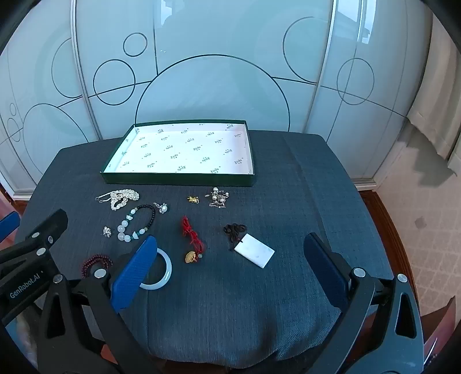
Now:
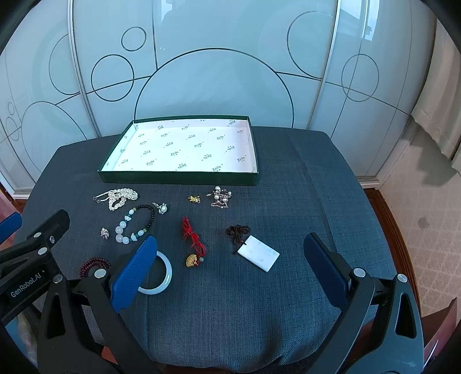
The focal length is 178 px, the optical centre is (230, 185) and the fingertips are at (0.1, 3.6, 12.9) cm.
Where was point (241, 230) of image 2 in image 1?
[238, 228]
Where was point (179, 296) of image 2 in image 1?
[179, 291]
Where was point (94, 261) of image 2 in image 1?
[96, 258]
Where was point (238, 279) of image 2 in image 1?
[235, 275]
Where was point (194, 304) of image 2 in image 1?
[193, 299]
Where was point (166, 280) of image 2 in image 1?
[166, 276]
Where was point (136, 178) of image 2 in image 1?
[137, 180]
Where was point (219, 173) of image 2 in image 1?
[216, 175]
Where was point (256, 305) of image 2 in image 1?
[252, 300]
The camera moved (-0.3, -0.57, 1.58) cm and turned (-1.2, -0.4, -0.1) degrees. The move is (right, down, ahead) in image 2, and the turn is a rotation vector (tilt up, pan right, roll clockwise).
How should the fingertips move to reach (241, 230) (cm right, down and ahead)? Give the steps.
Same point in image 1: (238, 228)
Lens distortion: small
Without the rotation = (238, 228) rotated by (1.2, 0.4, 0.1) degrees = (239, 224)
Shift in y = 224 - 230 = -6 px, too small to triangulate
Depth ≈ 26.7 cm
Right of the camera = (x - centre x) · depth / focal length = (241 - 230) · 26.7 / 178 = 1.6 cm
Down from the camera = (y - centre y) · depth / focal length = (230 - 185) · 26.7 / 178 = 6.8 cm
Offset = (right, down, depth) - fingertips = (1.6, 6.8, 26.7) - (0.1, 3.6, 12.9) = (1.5, 3.2, 13.8) cm
Would closing now pinch that exact spot? no
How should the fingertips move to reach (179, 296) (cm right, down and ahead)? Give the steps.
Same point in image 1: (179, 291)
Lens distortion: too large to triangulate
Depth ≈ 20.0 cm
Right of the camera ≈ -6.9 cm
Down from the camera ≈ 15.1 cm
Offset = (right, down, depth) - fingertips = (-6.9, 15.1, 20.0) - (0.1, 3.6, 12.9) = (-7.0, 11.5, 7.1) cm
Would closing now pinch that exact spot? no
